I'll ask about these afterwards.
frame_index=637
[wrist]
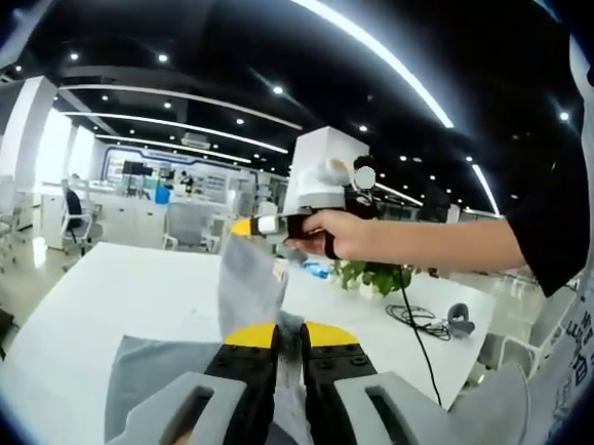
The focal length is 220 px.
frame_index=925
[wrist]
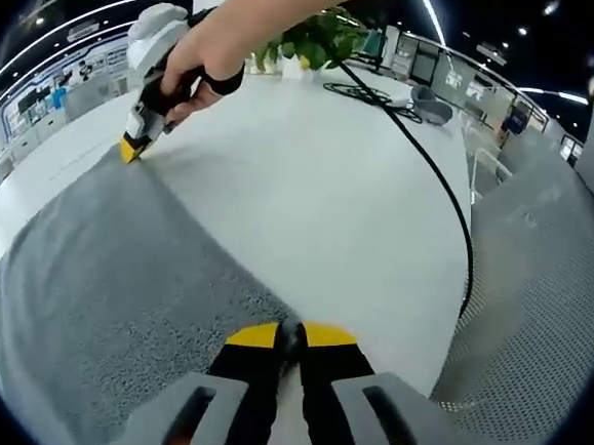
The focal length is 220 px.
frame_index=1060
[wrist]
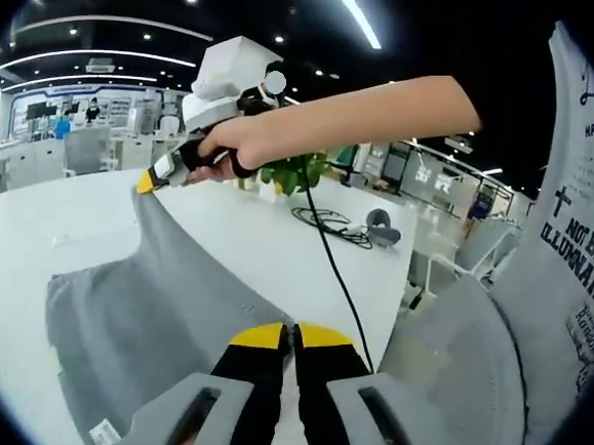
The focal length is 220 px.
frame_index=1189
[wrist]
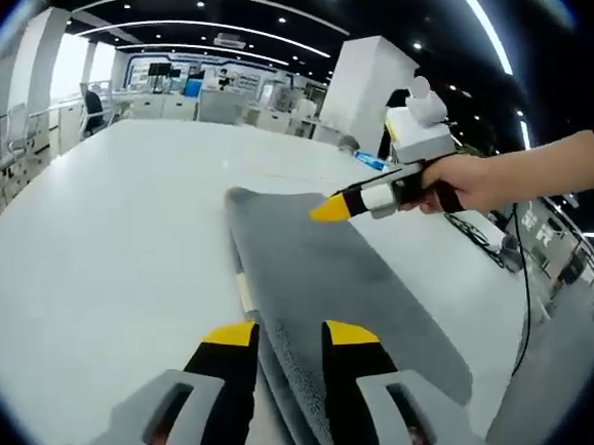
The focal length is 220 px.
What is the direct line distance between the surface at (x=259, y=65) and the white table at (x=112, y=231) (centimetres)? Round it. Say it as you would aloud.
Six hundred forty-seven centimetres.
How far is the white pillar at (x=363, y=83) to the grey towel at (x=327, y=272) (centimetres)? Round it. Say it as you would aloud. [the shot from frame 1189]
Three hundred fifty-five centimetres.
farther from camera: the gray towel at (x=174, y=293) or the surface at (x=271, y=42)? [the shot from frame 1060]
The surface at (x=271, y=42).
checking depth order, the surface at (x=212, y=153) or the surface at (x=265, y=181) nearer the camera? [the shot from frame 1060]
The surface at (x=212, y=153).
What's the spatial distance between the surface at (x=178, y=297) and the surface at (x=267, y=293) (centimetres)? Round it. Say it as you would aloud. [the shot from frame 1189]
Eight centimetres.
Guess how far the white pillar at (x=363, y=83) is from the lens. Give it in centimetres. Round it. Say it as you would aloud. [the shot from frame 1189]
Two hundred seventy-nine centimetres.
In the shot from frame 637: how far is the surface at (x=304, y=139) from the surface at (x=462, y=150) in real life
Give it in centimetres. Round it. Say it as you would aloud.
Three hundred twenty-four centimetres.
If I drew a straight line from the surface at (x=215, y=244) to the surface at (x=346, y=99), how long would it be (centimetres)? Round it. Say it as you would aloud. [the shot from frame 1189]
Three hundred sixty-six centimetres.
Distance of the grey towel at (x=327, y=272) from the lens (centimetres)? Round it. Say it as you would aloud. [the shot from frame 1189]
Twenty-one centimetres.
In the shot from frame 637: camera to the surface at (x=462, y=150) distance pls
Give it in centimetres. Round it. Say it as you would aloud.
Three hundred five centimetres.
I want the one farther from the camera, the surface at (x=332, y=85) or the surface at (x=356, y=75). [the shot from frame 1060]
The surface at (x=332, y=85).
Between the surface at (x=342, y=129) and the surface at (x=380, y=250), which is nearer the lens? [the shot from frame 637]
The surface at (x=380, y=250).
